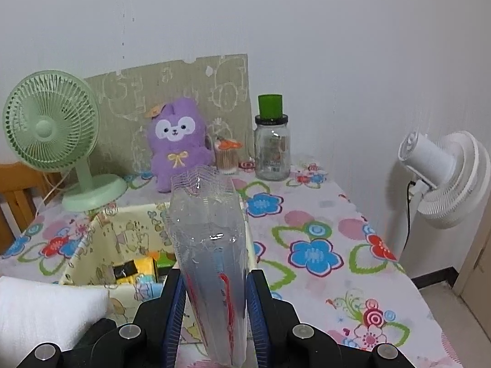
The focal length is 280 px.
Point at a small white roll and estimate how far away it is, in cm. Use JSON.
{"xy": [30, 313], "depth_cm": 10.2}
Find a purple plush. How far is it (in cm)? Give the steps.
Pixel: (177, 130)
Endpoints: (151, 150), (205, 137)
Size in pixels = sqrt((205 - 151)**2 + (150 - 137)**2) = 56 px
Physical size ~ 12.4 cm
Distance from the camera = focal length * physical size / size in pixels = 280 * 12.4 / 56 = 62.0 cm
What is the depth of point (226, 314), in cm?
9.8
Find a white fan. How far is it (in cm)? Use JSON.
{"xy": [451, 169], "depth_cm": 53.8}
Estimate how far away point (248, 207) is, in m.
0.527
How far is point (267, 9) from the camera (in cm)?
55.0
